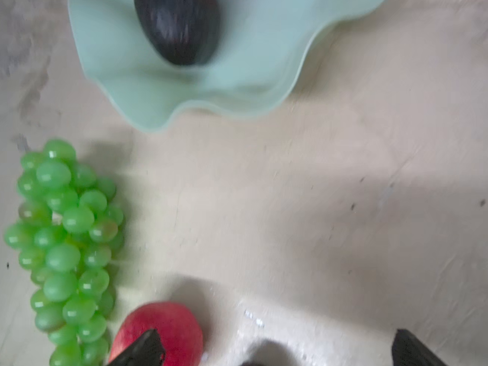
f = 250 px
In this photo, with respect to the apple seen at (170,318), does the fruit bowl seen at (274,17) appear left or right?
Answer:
Right
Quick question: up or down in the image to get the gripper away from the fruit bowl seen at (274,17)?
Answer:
Down
